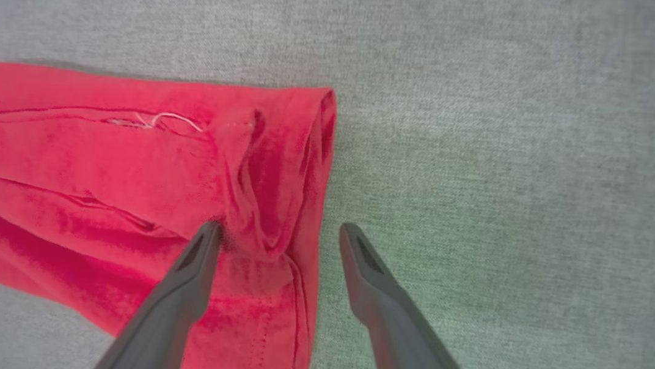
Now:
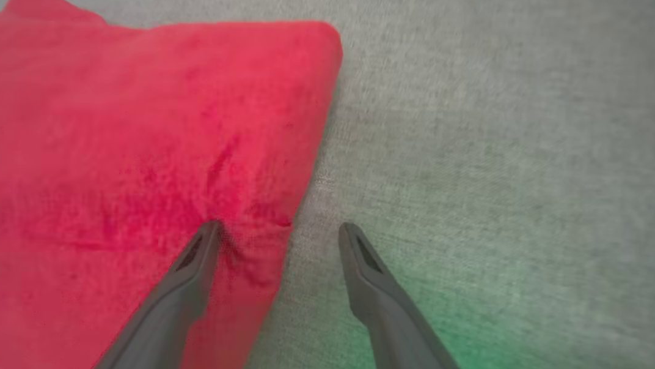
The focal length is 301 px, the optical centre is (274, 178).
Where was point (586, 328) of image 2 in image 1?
[359, 212]
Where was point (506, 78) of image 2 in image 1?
[306, 13]
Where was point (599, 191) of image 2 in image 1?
[372, 107]
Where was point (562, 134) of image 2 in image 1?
[347, 61]
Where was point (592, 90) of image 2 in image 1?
[376, 12]
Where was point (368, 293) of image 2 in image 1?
on the gripper
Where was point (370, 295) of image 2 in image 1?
on the gripper
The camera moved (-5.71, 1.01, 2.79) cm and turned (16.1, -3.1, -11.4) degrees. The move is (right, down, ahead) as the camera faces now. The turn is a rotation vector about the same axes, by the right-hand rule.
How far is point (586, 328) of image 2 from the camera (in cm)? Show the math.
In image 1: (359, 212)
Lens distortion: too large to triangulate
Estimated depth ≈ 8.2 cm
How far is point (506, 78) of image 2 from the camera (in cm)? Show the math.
In image 1: (306, 13)
Lens distortion: small
Without the rotation = (306, 13) rotated by (-16.1, 3.1, 11.4) degrees = (340, 119)
Shift in x = 340 − 506 = -166 px
Pixels from centre = 340 − 274 = 66 px
Depth = (focal length × move right − pixels from centre × move ahead) ÷ shift = (301 × (-5.71) − 66 × 2.79) ÷ (-166) = (-1718.71 − 184.14) ÷ (-166) = -1902.85 ÷ (-166) = 11.5 cm
